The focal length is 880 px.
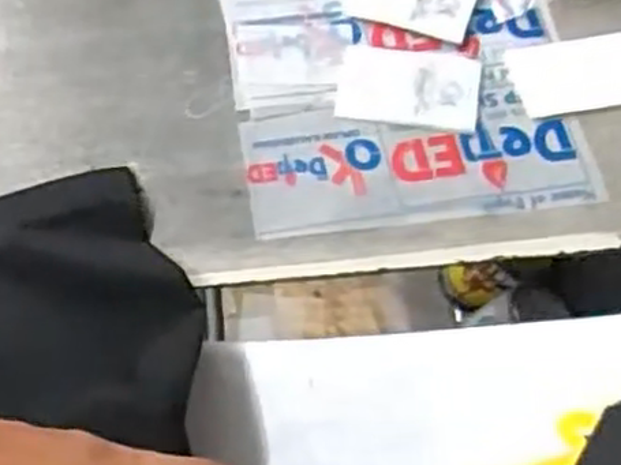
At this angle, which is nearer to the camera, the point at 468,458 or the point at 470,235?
the point at 468,458

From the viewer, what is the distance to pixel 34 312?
0.526 m

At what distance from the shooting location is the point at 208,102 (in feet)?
2.049

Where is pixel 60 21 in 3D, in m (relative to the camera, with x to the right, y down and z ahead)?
(-0.192, -0.163, 0.654)

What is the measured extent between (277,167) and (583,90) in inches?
8.74

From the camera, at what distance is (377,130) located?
63.0 centimetres

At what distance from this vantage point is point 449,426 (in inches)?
21.23

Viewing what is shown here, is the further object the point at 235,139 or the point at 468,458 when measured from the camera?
the point at 235,139

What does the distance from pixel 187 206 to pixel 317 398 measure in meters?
0.155

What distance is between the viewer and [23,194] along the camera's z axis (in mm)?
566

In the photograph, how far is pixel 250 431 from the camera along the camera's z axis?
51.5cm

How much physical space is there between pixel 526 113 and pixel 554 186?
5.8 centimetres

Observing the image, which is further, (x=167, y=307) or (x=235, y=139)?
(x=235, y=139)

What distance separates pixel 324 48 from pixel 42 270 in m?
0.264

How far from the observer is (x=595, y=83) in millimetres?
656

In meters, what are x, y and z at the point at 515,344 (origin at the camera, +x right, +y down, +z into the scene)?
(0.123, 0.069, 0.566)

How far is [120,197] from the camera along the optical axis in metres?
0.573

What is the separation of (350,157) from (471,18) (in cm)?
15.1

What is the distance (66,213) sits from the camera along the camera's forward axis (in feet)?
1.834

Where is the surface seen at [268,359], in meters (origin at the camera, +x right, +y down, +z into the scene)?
(-0.027, 0.078, 0.541)

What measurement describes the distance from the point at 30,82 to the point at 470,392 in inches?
14.67
